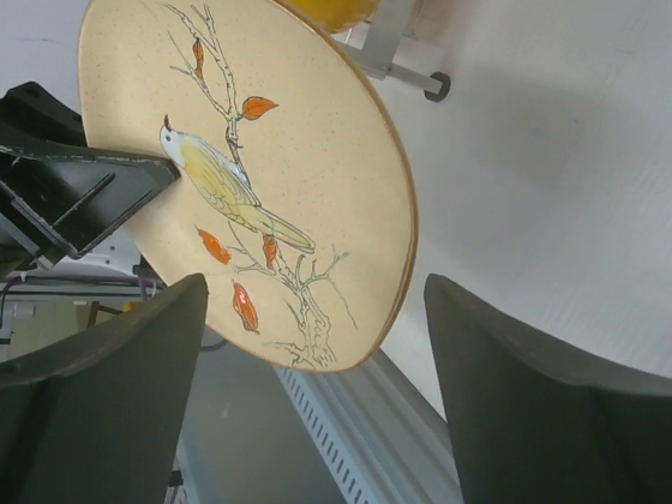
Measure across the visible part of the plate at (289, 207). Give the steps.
Physical span ≈ 18.4 cm
Edges: (90, 2), (397, 309)
Span in the image = √((397 − 90)² + (309 − 2)²) = 434 px
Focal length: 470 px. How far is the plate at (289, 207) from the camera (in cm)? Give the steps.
Distance = focal length × physical span / span in the image = 470 × 18.4 / 434 = 19.9 cm
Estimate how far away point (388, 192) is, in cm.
16.0
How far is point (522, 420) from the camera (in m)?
0.083
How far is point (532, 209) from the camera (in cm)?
30.2
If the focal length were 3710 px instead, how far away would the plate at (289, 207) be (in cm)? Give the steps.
Distance = focal length × physical span / span in the image = 3710 × 18.4 / 434 = 157.3 cm
